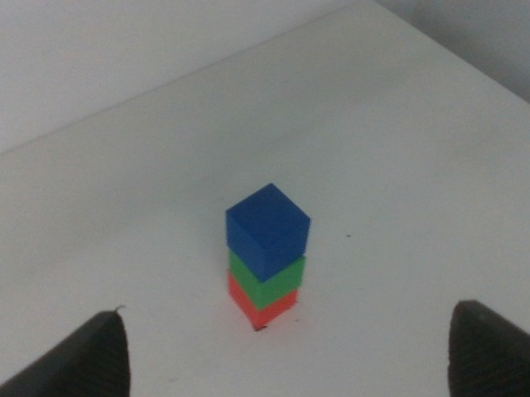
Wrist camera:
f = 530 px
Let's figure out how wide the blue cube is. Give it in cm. Maybe 6.6 centimetres.
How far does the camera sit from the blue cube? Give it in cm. About 42.5 centimetres.
